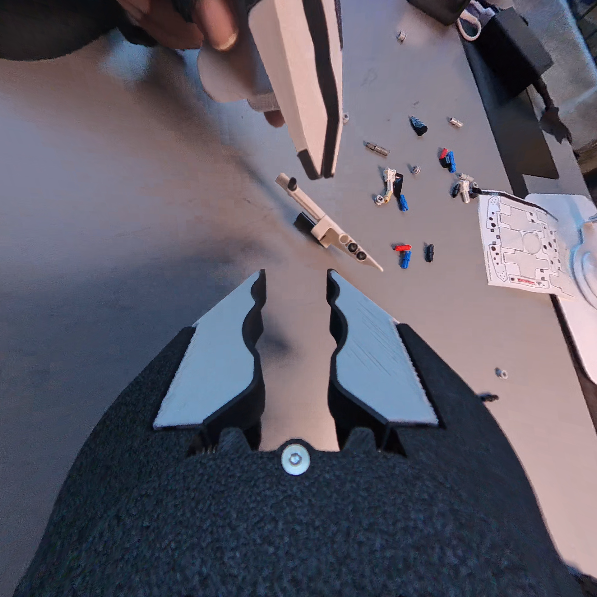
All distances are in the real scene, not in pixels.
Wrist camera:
How much distance lies between pixel (585, 524) and pixel (272, 579), point to point? -> Best guess: 0.342 m.
camera to pixel (278, 288) distance pls -> 0.172 m or so.
what depth is pixel (272, 579) at -> That's 0.038 m.
